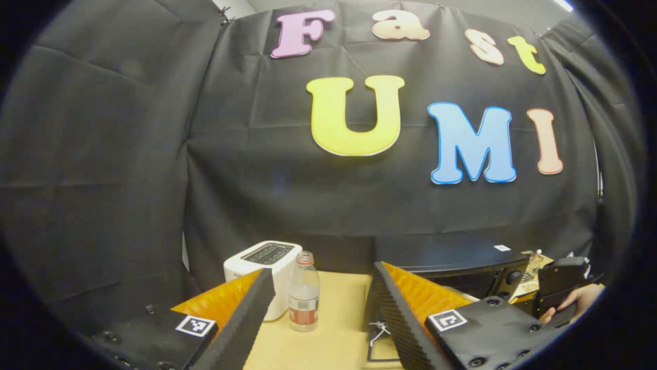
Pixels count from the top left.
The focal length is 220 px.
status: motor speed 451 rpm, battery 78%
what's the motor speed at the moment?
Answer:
the motor speed is 451 rpm.
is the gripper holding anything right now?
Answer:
no, its jaws are open and there's nothing gripped between them.
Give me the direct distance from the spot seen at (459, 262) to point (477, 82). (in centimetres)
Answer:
78.4 centimeters
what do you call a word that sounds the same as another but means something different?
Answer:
it's called a homophone, like 'pair' and 'pear'.
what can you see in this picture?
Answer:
big colourful letters, black curtains, a clear bottle, a white appliance, a dark appliance, a hand and gripper jaws
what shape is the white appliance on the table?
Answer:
boxy with rounded edges
